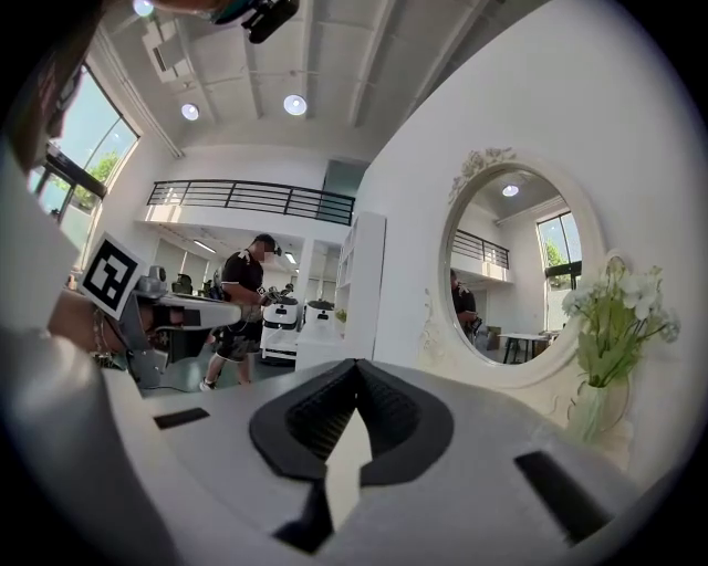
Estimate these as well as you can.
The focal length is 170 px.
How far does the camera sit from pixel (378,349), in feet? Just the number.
3.7

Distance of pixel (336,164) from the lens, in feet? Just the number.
14.1

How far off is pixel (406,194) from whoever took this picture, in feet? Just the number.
3.6

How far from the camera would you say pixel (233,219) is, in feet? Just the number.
10.0

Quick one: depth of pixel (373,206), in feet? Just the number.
6.6

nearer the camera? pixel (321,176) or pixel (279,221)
pixel (279,221)

